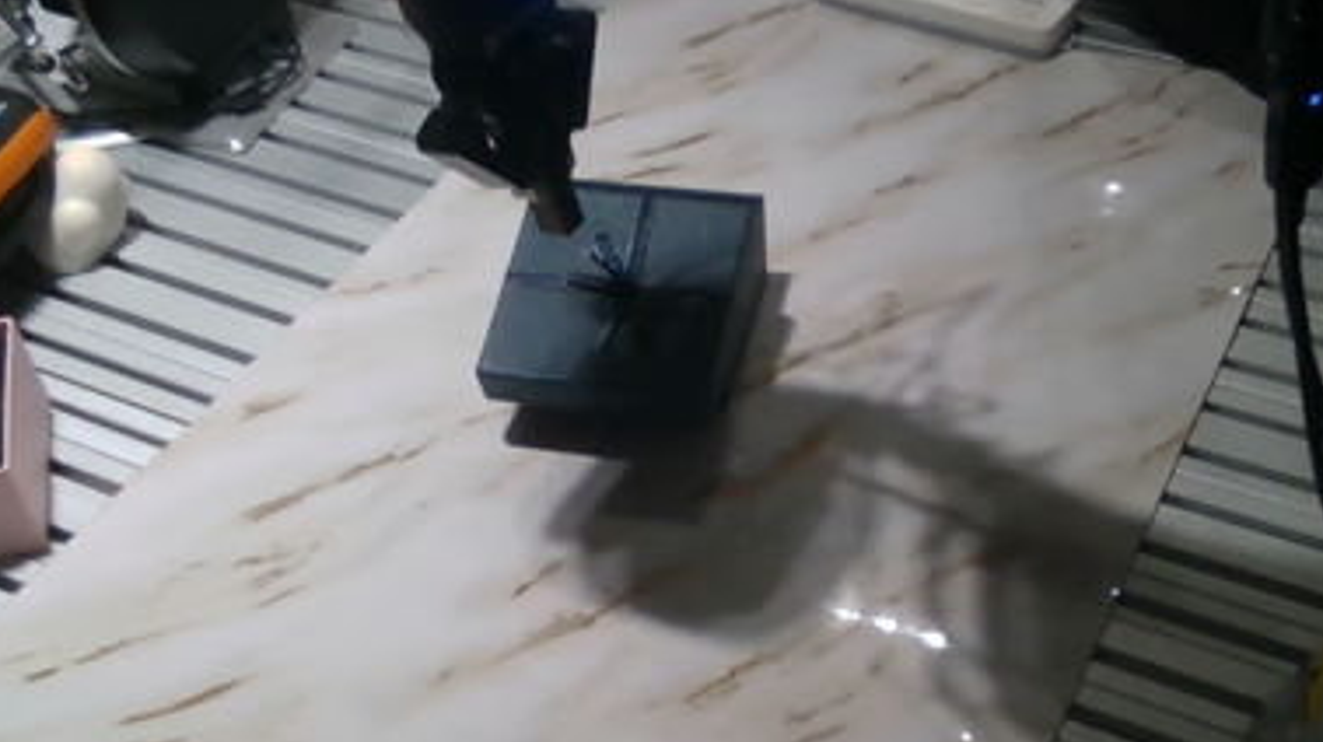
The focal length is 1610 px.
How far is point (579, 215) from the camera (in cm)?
83.7
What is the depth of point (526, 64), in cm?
76.2
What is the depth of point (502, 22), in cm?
72.7
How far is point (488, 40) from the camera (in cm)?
74.8
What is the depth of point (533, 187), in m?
0.807
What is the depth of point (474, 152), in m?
0.754
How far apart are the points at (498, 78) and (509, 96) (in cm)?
1.0
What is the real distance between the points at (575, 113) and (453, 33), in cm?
9.8
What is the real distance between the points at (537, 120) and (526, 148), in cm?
1.5
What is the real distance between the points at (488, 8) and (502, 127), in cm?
7.5
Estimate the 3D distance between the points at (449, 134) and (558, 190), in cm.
8.6
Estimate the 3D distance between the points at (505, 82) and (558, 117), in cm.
4.7
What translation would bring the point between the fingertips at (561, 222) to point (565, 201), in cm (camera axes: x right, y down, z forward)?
0.3, -0.9, -0.8
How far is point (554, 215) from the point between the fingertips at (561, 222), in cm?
1.7
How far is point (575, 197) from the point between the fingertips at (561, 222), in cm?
1.8
